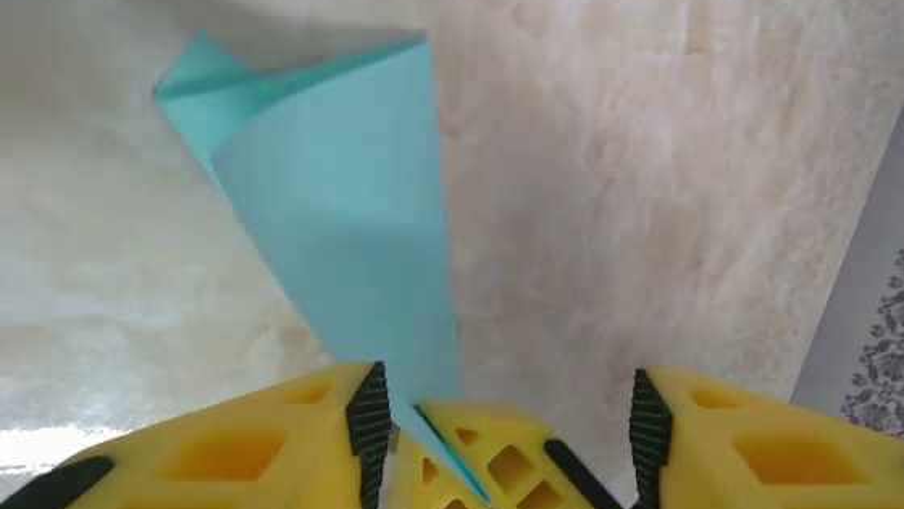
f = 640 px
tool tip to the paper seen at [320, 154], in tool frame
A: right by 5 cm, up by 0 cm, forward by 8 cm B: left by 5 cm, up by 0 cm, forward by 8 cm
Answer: B
